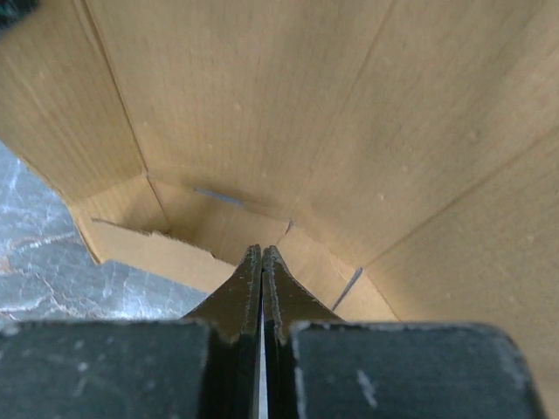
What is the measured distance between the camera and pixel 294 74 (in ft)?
0.40

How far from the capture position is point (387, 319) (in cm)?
20.9

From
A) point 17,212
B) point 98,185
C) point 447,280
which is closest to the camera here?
point 447,280

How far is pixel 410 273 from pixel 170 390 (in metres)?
0.16

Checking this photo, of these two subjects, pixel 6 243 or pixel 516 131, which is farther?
pixel 6 243

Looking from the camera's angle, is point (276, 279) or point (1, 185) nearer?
point (276, 279)

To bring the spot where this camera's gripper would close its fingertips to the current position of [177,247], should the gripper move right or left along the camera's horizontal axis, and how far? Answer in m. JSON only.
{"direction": "left", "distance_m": 0.039}

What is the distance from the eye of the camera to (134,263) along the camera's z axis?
0.643 feet

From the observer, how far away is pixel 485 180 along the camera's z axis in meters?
0.11

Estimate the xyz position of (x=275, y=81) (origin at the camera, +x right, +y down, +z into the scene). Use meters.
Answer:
(-0.001, -0.043, 0.127)

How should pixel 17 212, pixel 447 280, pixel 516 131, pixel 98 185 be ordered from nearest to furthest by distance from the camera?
pixel 516 131, pixel 447 280, pixel 98 185, pixel 17 212

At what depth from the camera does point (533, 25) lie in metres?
0.08

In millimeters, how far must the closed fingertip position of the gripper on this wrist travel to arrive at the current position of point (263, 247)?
68

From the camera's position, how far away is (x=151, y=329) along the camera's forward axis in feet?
0.11

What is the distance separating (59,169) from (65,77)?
0.170ft

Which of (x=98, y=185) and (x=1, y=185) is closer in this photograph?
(x=98, y=185)

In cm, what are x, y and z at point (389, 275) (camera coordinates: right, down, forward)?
(5.5, 3.3, 19.2)

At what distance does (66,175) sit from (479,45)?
0.17 metres

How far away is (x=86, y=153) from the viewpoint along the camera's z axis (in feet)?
0.56

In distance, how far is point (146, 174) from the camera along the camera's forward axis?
0.718 ft

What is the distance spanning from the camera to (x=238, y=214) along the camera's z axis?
221mm

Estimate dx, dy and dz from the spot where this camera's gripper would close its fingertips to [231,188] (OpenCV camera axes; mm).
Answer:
(-20, -29, 60)

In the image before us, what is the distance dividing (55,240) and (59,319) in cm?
4.5

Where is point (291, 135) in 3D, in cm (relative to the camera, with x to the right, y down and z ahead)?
(0.5, -2.9, 15.1)

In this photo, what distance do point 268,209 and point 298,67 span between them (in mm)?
108

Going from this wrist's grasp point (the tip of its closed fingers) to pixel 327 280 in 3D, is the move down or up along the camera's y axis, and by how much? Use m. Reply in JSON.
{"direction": "down", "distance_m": 0.023}
